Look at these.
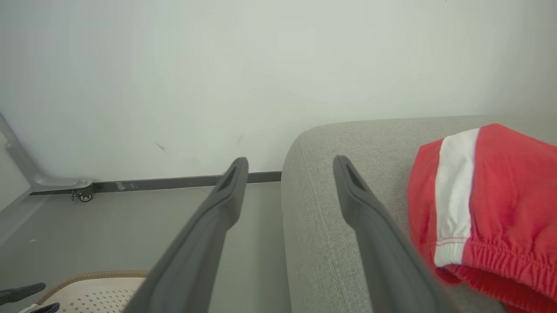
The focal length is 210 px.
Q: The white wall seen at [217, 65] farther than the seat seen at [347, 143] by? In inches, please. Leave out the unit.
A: 9.4
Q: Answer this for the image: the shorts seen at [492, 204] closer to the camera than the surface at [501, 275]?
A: No.
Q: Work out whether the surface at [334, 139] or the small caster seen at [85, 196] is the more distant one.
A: small caster seen at [85, 196]
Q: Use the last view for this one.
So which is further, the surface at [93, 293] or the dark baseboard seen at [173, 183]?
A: dark baseboard seen at [173, 183]
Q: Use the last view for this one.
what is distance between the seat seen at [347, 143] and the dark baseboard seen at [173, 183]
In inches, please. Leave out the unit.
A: 28.4
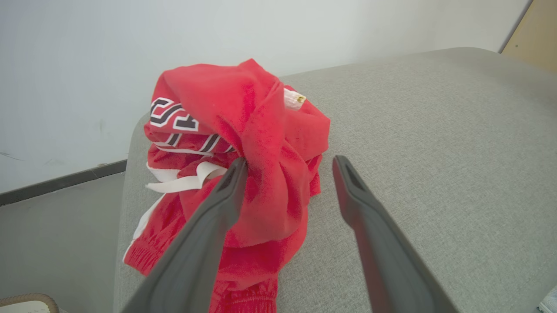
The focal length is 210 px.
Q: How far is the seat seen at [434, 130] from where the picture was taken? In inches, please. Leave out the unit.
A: 13.0
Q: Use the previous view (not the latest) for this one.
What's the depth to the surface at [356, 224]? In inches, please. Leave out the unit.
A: 3.2
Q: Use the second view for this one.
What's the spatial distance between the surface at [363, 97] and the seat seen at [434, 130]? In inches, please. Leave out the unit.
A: 5.1
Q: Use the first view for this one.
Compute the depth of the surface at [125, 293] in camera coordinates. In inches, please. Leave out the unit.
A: 17.2
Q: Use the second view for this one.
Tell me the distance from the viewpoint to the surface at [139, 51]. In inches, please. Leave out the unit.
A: 22.3
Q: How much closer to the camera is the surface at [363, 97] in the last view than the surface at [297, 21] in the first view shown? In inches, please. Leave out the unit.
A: 6.8
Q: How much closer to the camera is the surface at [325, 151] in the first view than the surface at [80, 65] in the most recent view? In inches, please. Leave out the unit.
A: 6.1
